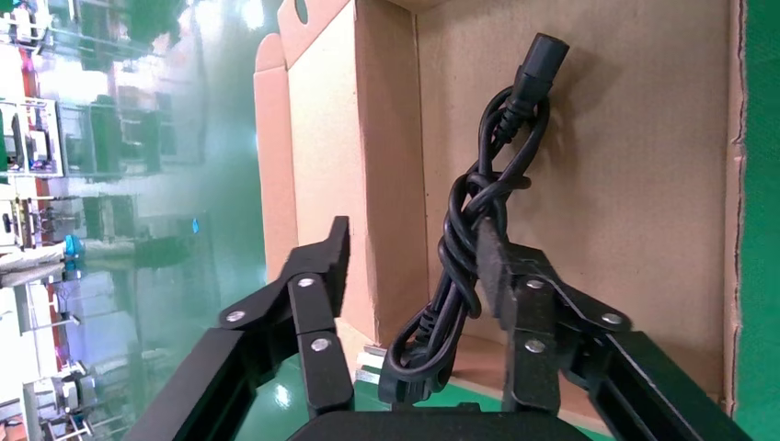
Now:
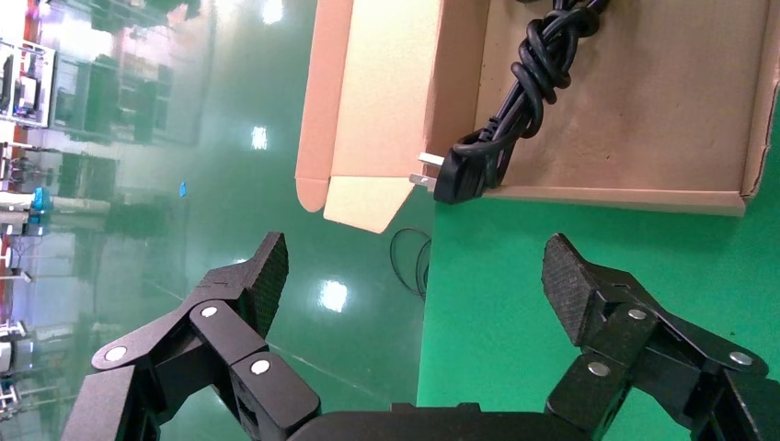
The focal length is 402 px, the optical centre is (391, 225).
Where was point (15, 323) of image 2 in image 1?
[74, 363]
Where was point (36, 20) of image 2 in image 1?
[32, 72]
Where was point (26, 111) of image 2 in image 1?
[41, 163]
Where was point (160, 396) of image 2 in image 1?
on the gripper
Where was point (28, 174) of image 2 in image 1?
[56, 221]
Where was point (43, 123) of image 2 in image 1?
[59, 173]
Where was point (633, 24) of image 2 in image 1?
[577, 168]
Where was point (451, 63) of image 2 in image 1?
[386, 213]
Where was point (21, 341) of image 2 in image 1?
[83, 378]
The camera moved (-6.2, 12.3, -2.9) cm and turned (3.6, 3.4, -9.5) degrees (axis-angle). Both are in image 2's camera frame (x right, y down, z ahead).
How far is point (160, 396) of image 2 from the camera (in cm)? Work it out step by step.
Same point in image 1: it moves with the camera, so can't triangulate
Estimated depth ~ 9.8 cm
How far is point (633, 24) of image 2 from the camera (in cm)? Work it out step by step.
Same point in image 1: (577, 168)
Lens distortion: small
Corrected for the turn = (577, 168) rotated by (-3.6, -3.4, 9.5) degrees = (553, 223)
Parallax in y = 223 - 24 = 199 px
Pixels from centre = 223 - 225 = -2 px
Depth = (focal length * move down - pixels from centre * move ahead) / parallax = (402 * 12.3 - (-2) * (-2.9)) / 199 = (4944.6 - 5.8) / 199 = 4938.8 / 199 = 24.8 cm
